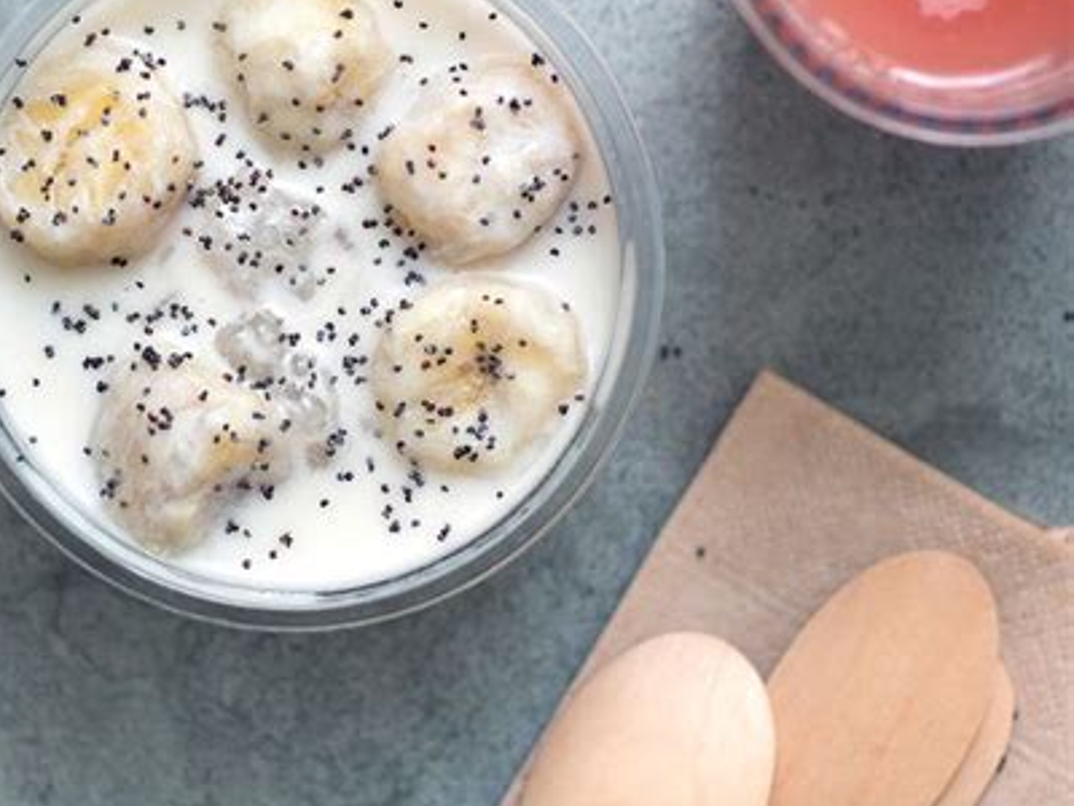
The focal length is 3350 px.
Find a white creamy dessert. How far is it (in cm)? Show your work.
Pixel: (294, 261)
Endpoints: (68, 25), (519, 503)
Span in pixels = √((519 - 68)² + (503 - 25)²) = 657 px
Actual span ≈ 8.5 cm
Depth = focal length × actual span / span in pixels = 3350 × 8.5 / 657 = 43.3 cm
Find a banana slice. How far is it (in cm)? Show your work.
Pixel: (92, 157)
Endpoints: (49, 259), (135, 52)
Span in pixels = √((135 - 49)² + (259 - 52)²) = 224 px
Actual span ≈ 2.9 cm
Depth = focal length × actual span / span in pixels = 3350 × 2.9 / 224 = 43.4 cm
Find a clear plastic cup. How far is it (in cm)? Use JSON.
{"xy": [594, 114], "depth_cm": 43.8}
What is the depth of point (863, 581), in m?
0.454
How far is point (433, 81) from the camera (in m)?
0.433
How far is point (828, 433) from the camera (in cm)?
45.7
